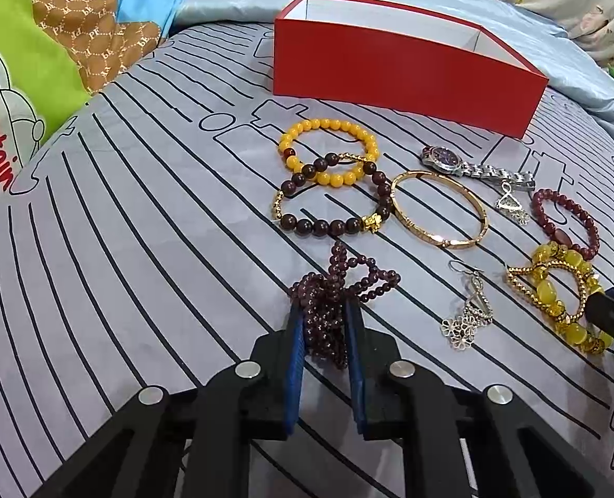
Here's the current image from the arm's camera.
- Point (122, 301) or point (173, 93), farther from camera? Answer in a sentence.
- It's point (173, 93).
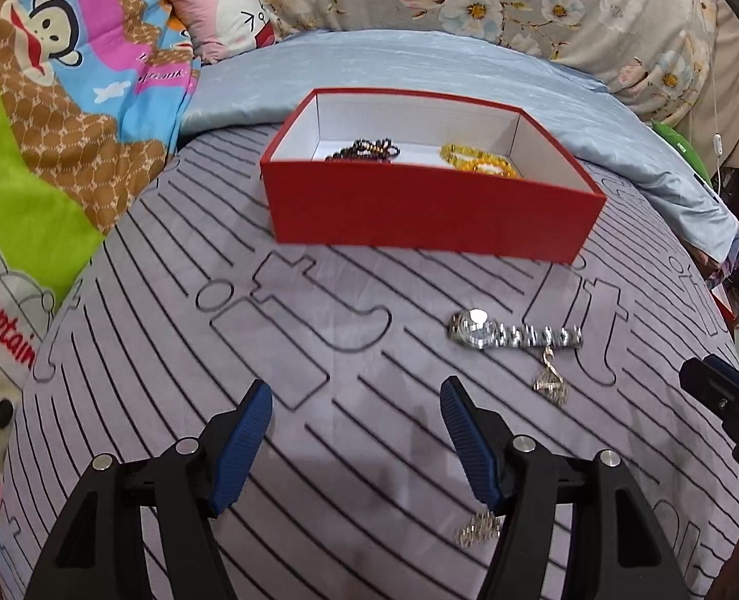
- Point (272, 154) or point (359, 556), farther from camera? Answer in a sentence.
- It's point (272, 154).
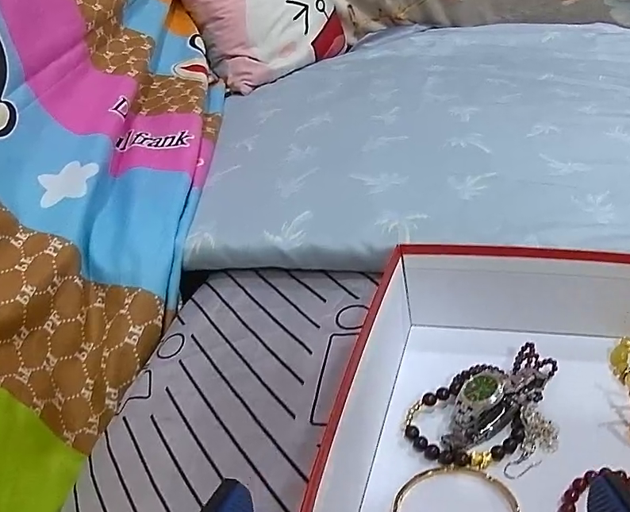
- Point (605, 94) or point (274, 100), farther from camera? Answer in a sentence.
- It's point (274, 100).
